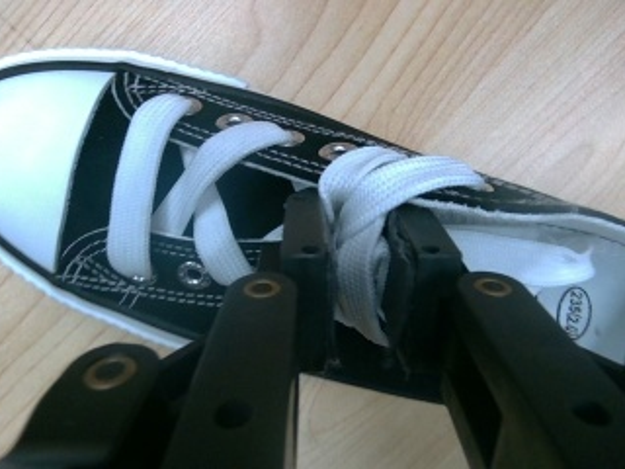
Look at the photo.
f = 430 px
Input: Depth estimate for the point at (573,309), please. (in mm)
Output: about 158 mm
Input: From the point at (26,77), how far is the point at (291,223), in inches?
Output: about 5.3 in
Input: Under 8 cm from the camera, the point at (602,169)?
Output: nope
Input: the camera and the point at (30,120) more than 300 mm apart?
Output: nope
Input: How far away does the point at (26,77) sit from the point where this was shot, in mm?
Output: about 161 mm
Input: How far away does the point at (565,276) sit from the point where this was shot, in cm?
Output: about 14.2 cm
